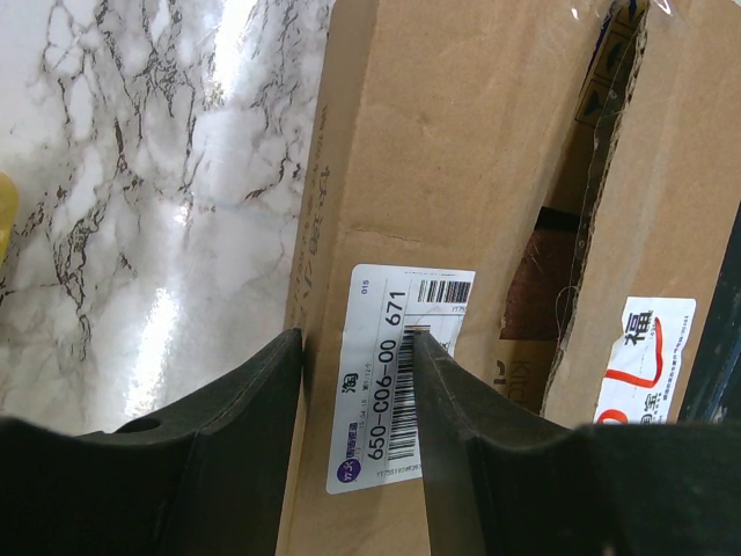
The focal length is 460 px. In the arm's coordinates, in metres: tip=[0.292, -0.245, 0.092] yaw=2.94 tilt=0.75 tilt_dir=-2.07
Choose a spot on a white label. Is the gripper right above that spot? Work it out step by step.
White label: pixel (395, 301)
Spot straight below the gripper: (354, 340)
Gap right in the picture ≈ 0.010 m
Gap up in the picture ≈ 0.015 m
Picture right, in the arm's axes = (cos(yaw), sin(yaw)) = (cos(2.94), sin(2.94)) = (-0.980, 0.200)
Picture up, in the arm's axes = (-sin(yaw), cos(yaw)) = (-0.200, -0.980)
Move = gap right × picture right + gap up × picture up = 0.010 × (-0.980, 0.200) + 0.015 × (-0.200, -0.980) = (-0.013, -0.013) m
Target = tip + move = (0.292, -0.245) + (-0.013, -0.013) = (0.279, -0.258) m
Length of the move = √((-0.013)² + (-0.013)²) = 0.018 m
Lined up (within 0.02 m)? 0.018 < 0.02, so yes
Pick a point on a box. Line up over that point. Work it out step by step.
Box: pixel (441, 132)
Spot straight below the gripper: (354, 340)
Gap right in the picture ≈ 0.023 m
Gap up in the picture ≈ 0.064 m
Picture right, in the arm's axes = (cos(yaw), sin(yaw)) = (cos(2.94), sin(2.94)) = (-0.980, 0.200)
Picture up, in the arm's axes = (-sin(yaw), cos(yaw)) = (-0.200, -0.980)
Move = gap right × picture right + gap up × picture up = 0.023 × (-0.980, 0.200) + 0.064 × (-0.200, -0.980) = (-0.035, -0.058) m
Target = tip + move = (0.292, -0.245) + (-0.035, -0.058) = (0.257, -0.303) m
Length of the move = √((-0.035)² + (-0.058)²) = 0.068 m
Already lined up (within 0.02 m)? 0.068 ≥ 0.02, so no
